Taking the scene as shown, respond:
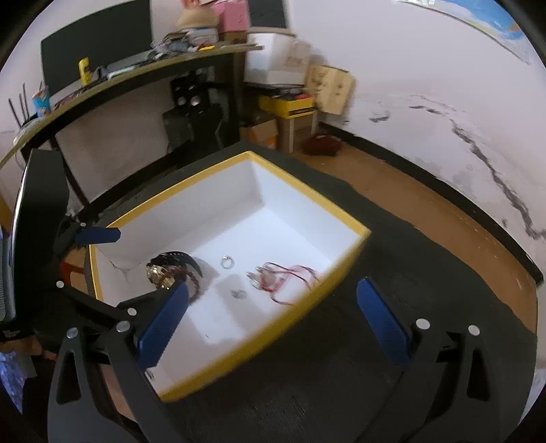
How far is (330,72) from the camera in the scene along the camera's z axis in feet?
3.626

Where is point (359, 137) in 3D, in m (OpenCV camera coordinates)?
(0.652, -0.666, 1.427)

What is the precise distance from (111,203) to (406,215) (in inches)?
73.10

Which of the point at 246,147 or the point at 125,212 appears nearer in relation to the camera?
the point at 125,212

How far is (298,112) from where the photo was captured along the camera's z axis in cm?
116.2

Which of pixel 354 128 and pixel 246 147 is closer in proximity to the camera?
pixel 246 147

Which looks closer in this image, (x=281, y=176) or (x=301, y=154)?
(x=281, y=176)

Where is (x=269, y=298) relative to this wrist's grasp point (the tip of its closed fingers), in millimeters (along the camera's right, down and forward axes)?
(-9, 69, 153)

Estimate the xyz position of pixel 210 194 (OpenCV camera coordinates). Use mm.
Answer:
(-112, -50, 347)

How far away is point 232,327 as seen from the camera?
0.833ft

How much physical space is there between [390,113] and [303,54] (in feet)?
2.343

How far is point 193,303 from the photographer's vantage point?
27.6cm

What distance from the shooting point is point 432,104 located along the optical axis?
0.870 m

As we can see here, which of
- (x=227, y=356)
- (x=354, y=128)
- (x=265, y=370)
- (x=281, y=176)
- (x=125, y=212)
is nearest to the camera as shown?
(x=227, y=356)

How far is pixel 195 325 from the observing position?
0.253 m

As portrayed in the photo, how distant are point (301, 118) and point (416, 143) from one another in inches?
32.28

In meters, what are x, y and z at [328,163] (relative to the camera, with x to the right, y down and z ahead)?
(0.362, -0.404, 1.334)

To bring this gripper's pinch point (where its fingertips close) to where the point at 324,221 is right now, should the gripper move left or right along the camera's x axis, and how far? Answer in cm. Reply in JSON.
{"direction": "right", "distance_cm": 6.7}

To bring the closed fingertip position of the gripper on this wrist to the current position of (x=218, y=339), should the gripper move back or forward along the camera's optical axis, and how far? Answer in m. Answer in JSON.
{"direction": "forward", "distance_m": 0.113}

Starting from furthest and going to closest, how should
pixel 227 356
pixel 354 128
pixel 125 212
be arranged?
1. pixel 354 128
2. pixel 125 212
3. pixel 227 356

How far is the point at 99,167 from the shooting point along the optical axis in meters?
0.912

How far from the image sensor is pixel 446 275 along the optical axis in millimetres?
300

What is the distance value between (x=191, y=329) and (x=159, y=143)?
1.307m

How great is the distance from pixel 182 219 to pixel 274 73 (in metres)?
1.141

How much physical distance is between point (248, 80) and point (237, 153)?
0.879 meters

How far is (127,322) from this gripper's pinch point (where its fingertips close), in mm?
91

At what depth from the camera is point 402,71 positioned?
2.871 feet
